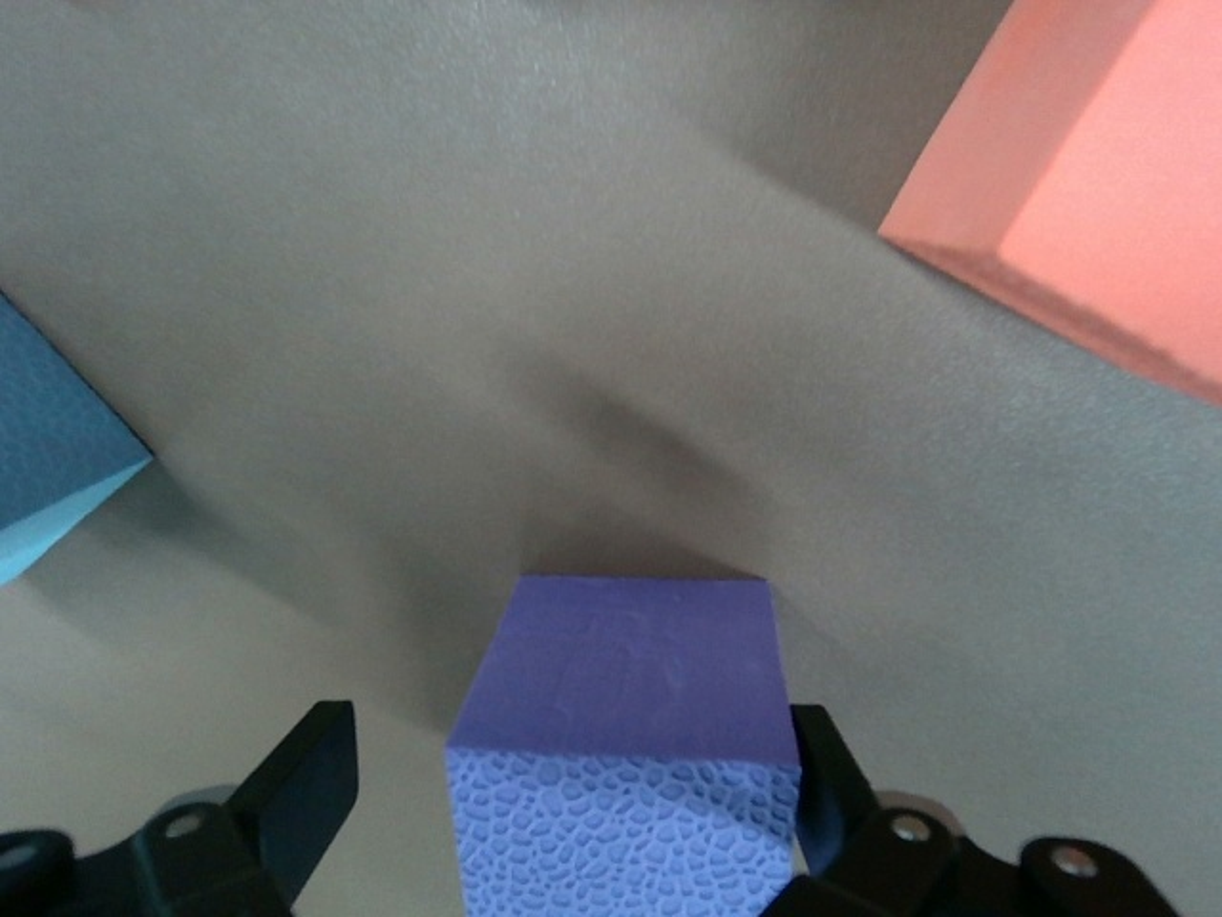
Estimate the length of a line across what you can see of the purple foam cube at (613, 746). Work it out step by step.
Real size ≈ 5.9 cm
Opposite edges: (447, 746), (795, 746)
Size in the image = 795 − 447 = 348 px
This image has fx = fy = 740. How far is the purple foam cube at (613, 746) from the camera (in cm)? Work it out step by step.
Depth = focal length × real size / size in the image = 740 × 5.9 / 348 = 12.5 cm
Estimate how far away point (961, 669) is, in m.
0.178
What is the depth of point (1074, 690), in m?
0.177
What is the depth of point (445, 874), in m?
0.220
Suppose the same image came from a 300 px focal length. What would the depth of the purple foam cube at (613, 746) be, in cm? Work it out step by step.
Depth = focal length × real size / size in the image = 300 × 5.9 / 348 = 5.1 cm
